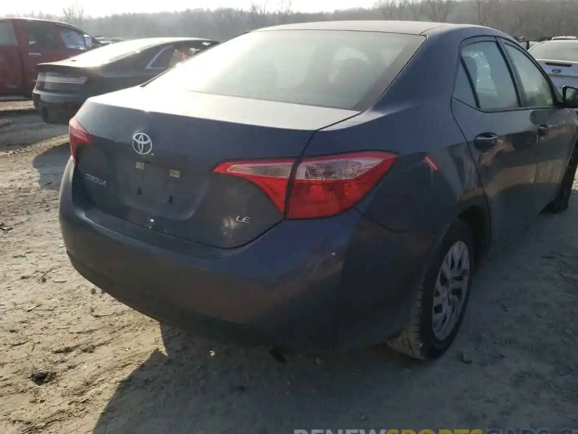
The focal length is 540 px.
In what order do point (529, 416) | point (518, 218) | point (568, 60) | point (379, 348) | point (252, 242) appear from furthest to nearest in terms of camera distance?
point (568, 60) → point (518, 218) → point (379, 348) → point (529, 416) → point (252, 242)

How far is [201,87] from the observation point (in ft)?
8.96

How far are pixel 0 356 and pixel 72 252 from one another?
729 millimetres

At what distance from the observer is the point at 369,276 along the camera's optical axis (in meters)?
2.08

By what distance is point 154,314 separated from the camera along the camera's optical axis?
2270 millimetres

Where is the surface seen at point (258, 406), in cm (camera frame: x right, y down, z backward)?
(-14, 86, -245)

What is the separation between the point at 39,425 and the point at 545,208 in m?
4.54

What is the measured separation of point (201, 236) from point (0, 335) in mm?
1588

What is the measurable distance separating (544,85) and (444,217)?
7.42 ft

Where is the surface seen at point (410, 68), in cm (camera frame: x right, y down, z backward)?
(56, -69, -251)

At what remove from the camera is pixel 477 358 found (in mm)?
2823

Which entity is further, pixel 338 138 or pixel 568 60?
pixel 568 60

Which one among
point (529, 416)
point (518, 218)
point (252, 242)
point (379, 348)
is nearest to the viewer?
point (252, 242)

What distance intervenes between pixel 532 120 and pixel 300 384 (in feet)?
7.50

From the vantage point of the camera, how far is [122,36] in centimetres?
5714

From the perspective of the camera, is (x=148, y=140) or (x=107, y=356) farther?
(x=107, y=356)

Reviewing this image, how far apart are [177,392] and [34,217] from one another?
2.88m

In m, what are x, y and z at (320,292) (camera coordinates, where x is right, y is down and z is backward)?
(0.12, 0.28, -1.98)

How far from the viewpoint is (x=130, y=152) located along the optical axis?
2.27 metres

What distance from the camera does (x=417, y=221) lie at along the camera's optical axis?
224 cm

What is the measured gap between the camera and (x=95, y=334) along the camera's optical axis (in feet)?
9.81

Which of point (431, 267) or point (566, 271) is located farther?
point (566, 271)

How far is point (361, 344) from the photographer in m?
2.18
